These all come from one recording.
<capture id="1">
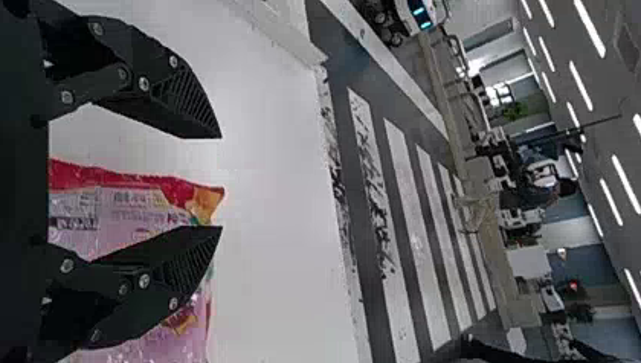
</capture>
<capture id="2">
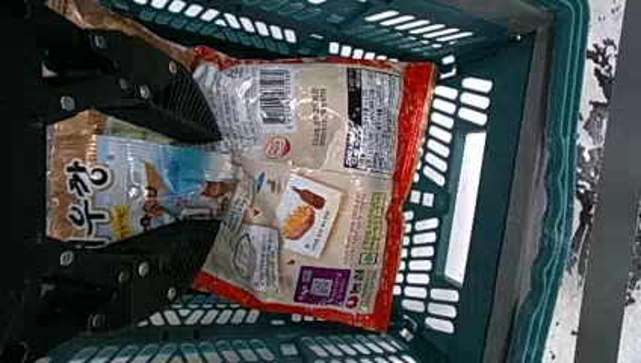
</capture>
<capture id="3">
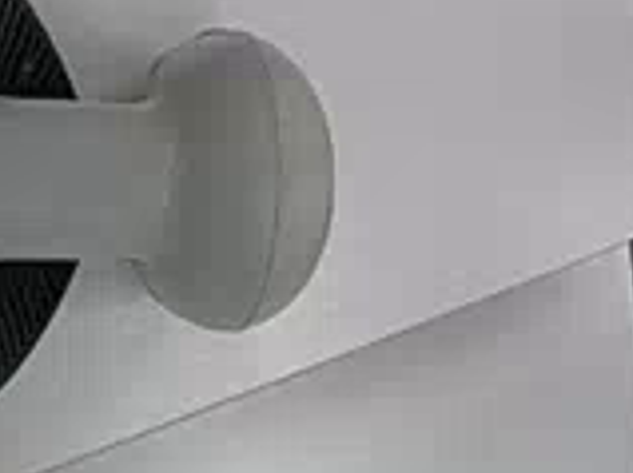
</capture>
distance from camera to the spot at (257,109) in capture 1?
0.54 m
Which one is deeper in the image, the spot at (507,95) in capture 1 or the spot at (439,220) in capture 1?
the spot at (507,95) in capture 1
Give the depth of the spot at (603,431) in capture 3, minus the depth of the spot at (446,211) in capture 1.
-3.99 m
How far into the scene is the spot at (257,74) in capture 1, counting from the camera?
0.57 m
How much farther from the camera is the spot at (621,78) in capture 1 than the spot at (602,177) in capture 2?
3.41 m
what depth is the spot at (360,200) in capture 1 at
2.47 m
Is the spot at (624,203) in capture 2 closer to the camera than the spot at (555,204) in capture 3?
no
